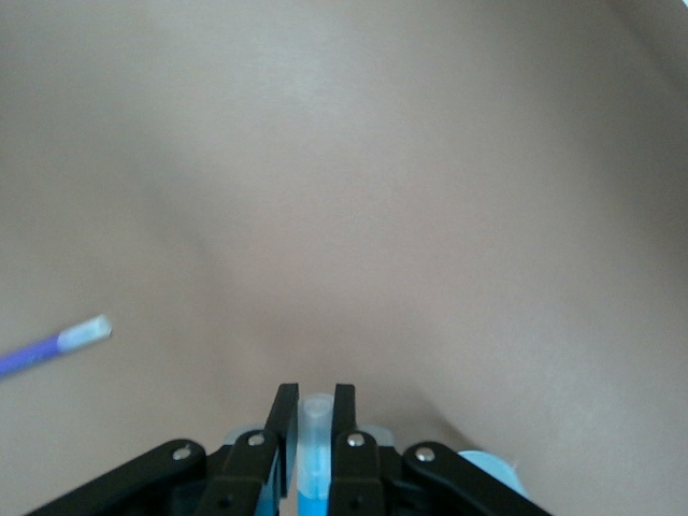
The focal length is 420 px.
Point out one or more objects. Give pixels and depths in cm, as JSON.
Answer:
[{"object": "blue marker", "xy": [314, 445], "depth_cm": 15.0}]

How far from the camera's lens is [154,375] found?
33.3cm

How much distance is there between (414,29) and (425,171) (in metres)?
0.105

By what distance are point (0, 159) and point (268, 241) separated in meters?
0.221

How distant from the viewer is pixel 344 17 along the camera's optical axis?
308mm

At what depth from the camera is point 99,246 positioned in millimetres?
326

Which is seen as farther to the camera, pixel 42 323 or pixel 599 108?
pixel 42 323

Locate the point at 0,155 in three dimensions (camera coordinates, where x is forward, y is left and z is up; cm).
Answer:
(32.4, 27.2, 8.2)

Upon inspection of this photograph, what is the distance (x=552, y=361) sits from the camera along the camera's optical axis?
1.058ft

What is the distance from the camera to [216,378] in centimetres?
33.2

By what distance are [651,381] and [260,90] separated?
14.83 inches

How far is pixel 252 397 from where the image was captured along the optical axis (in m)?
0.332

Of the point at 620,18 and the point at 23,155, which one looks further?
the point at 23,155

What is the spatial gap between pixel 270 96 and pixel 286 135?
32mm

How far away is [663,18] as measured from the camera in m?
0.302

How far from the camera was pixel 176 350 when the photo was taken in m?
0.331

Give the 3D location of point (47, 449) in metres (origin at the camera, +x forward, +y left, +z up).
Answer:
(0.341, 0.247, -0.157)
